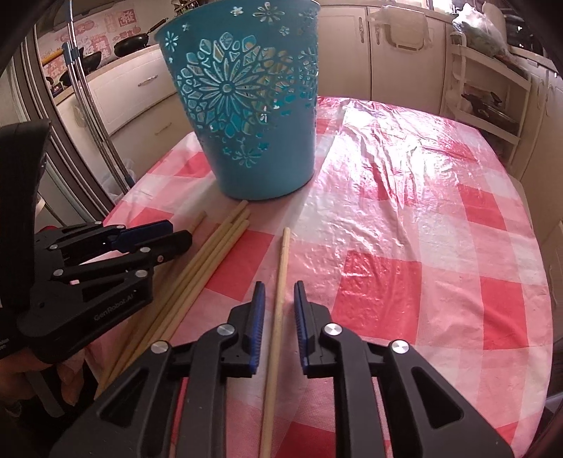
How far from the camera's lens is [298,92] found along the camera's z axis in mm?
122

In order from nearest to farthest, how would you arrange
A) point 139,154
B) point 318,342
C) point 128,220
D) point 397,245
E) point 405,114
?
point 318,342
point 397,245
point 128,220
point 405,114
point 139,154

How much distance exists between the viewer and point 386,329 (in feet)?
0.341

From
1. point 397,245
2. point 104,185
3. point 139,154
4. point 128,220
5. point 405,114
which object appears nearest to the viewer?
point 397,245

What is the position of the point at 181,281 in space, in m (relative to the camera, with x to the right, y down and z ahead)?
(-0.073, 0.033, 0.143)

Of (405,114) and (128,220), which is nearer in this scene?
(128,220)

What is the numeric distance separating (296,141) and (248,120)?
4.2cm

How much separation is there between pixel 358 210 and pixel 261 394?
14.6 cm

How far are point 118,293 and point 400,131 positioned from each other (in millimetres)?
336

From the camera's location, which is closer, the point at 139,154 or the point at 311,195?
the point at 311,195

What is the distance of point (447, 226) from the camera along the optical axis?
13.9 cm

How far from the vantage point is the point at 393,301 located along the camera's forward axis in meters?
0.114

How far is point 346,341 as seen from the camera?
7.1 cm

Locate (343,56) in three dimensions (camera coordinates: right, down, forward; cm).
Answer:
(29.8, -85.7, 74.0)

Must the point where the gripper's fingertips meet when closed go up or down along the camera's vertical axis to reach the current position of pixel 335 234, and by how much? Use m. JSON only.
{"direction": "up", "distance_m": 0.037}

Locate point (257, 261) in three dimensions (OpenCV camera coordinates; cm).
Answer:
(-1.7, 1.8, 14.9)

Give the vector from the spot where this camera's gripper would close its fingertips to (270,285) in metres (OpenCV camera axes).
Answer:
(-0.008, -0.005, 0.007)

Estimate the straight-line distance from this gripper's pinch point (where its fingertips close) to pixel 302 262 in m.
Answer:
0.026

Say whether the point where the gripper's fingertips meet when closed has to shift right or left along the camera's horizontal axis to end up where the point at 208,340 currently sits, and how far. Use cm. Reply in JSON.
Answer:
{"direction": "left", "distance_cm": 2.9}

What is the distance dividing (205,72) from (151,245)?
0.387 feet

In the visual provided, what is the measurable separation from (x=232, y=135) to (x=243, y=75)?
0.146 ft

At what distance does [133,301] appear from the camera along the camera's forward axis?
0.086m

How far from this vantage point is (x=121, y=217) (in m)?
0.211

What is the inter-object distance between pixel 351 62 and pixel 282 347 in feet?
3.761

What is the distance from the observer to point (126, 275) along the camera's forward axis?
0.091 metres

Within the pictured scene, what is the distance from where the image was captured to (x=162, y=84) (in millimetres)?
876
